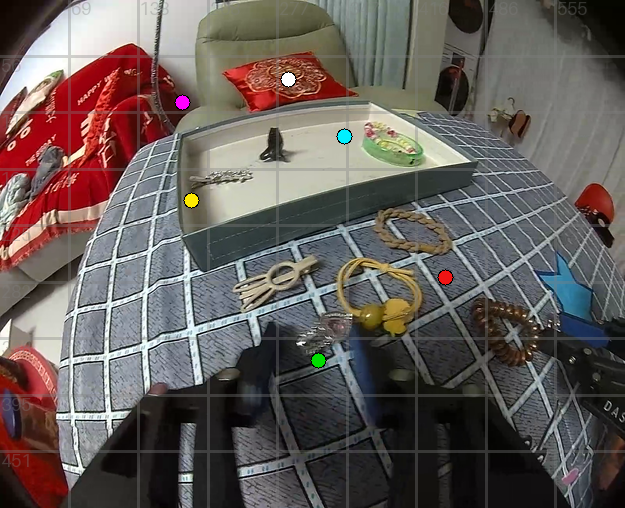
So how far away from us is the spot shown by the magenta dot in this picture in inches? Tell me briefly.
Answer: Depth: 41.3in.
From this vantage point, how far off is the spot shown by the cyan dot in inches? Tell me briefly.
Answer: 11.0in or so.
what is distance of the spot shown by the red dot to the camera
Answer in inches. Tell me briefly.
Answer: That's 6.0in.
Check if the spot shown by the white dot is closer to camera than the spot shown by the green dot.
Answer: Nope
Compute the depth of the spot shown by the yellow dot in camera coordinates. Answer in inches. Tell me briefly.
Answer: I'd say 7.4in.
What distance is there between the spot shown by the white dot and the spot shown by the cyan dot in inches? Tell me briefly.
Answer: roughly 26.1in
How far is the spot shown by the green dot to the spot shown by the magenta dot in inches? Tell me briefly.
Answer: I get 63.8in.
